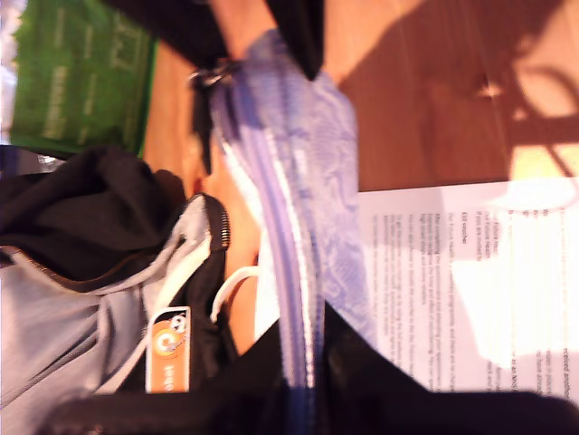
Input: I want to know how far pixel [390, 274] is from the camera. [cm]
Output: Roughly 28 cm from the viewpoint.
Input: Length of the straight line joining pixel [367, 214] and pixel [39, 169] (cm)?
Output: It comes to 38 cm.
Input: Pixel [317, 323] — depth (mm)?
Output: Looks like 96 mm.
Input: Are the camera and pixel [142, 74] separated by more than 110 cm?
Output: no
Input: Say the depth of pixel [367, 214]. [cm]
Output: Roughly 29 cm.
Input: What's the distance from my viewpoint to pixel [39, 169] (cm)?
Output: 46 cm from the camera.
